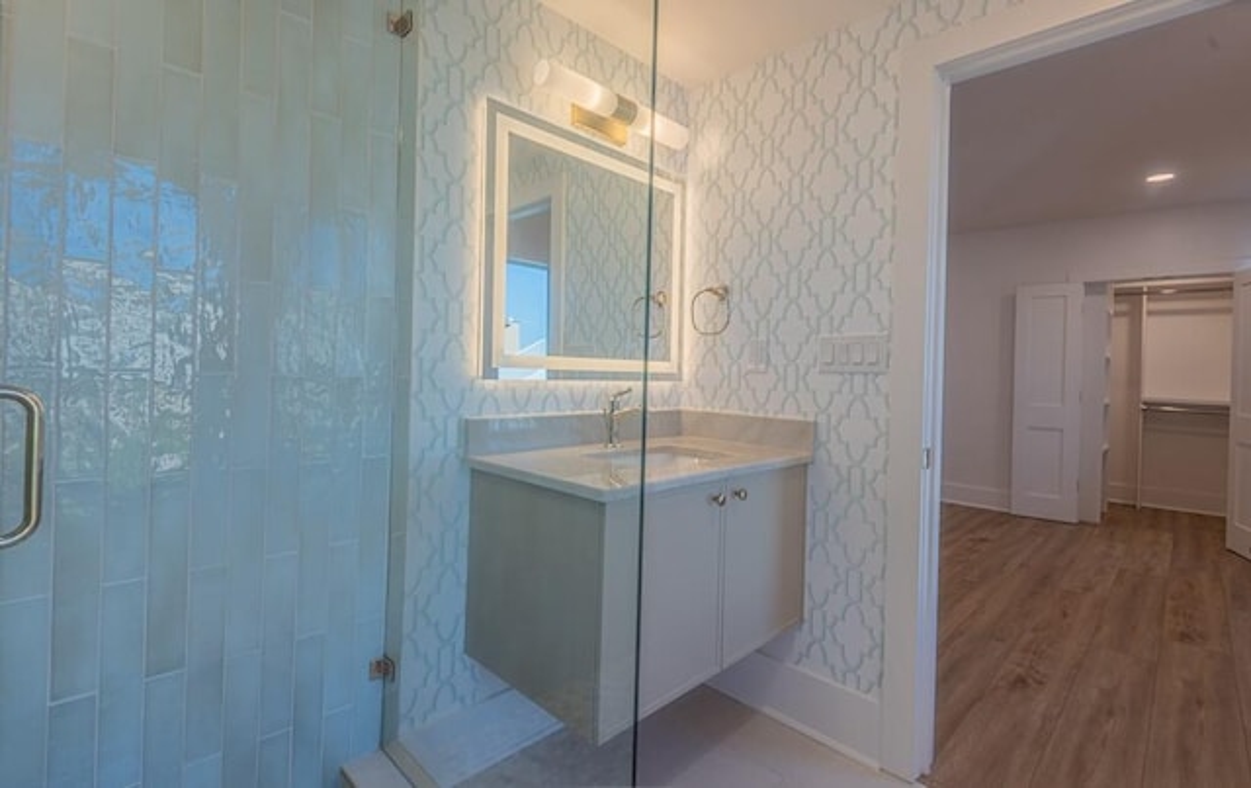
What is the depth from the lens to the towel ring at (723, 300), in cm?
226.4
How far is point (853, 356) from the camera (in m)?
1.800
